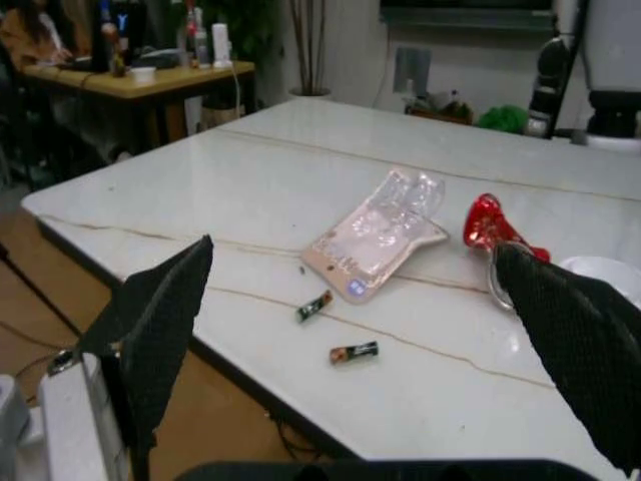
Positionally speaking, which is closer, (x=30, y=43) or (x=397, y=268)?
(x=397, y=268)

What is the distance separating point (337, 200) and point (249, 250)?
0.533ft

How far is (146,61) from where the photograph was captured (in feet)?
5.553

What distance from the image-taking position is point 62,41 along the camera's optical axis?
2.005 metres

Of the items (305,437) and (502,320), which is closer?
(305,437)

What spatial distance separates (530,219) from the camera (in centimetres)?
45.5

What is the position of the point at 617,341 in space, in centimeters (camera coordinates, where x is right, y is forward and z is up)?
(6.7, 7.2, -1.6)

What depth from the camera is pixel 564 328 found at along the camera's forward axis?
8.7 centimetres

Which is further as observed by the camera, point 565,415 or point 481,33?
point 481,33

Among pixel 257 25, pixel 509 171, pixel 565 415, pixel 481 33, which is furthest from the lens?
pixel 257 25

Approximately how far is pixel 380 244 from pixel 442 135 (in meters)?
0.485

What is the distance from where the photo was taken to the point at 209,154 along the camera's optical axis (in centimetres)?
66.5

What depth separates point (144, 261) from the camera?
1.293 ft

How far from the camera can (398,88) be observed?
1934 millimetres

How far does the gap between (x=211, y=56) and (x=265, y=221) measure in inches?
62.82

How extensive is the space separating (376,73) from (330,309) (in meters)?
2.508

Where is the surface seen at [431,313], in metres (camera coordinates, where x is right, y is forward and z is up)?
(0.112, 0.317, -0.051)

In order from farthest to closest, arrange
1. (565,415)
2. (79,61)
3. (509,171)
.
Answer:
(79,61)
(509,171)
(565,415)

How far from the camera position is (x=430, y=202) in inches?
15.31

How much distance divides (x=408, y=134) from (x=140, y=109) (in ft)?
3.844

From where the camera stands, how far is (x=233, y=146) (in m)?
0.701

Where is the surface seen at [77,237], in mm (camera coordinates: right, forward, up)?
(-322, 433, 5)

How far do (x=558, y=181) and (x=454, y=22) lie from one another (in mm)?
1893
